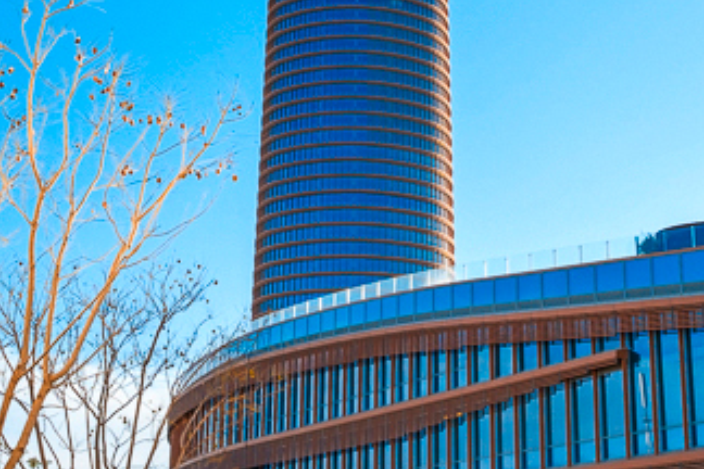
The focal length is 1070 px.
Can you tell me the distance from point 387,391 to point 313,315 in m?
6.55

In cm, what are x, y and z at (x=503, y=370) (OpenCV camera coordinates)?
(607, 546, 4234)

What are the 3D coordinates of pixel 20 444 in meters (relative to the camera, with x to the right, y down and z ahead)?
(-3.58, 2.31, 12.10)

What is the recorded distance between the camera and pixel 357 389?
50346 mm

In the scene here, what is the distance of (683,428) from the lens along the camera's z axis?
112 ft

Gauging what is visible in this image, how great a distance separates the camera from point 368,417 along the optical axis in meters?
47.8

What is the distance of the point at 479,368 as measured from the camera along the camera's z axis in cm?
4345

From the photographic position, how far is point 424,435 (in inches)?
1840

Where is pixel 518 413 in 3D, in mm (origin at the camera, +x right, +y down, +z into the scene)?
(6550, 7071, 41420)

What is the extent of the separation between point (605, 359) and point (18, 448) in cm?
2812

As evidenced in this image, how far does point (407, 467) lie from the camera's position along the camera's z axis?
155 ft

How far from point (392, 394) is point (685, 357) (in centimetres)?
1648

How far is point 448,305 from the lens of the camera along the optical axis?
4517cm

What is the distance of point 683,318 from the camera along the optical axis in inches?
1343

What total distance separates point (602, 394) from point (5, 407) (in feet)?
95.9

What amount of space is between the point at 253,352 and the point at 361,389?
7.92 meters

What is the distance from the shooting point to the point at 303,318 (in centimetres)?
5371
